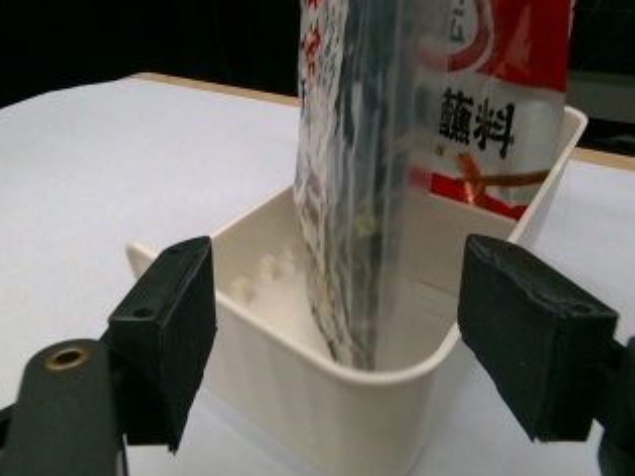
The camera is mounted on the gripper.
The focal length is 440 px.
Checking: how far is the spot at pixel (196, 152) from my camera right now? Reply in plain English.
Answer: Around 45.0 cm.
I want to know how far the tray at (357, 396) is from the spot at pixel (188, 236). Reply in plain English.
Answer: Estimated: 23.0 cm.
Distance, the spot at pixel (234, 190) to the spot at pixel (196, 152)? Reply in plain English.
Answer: The distance is about 9.8 cm.
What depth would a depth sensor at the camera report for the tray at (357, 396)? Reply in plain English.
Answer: Roughly 13.3 cm from the viewpoint.
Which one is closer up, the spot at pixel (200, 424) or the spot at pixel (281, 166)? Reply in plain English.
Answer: Looks like the spot at pixel (200, 424).
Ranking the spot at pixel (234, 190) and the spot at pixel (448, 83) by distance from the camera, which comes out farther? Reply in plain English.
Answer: The spot at pixel (234, 190) is more distant.
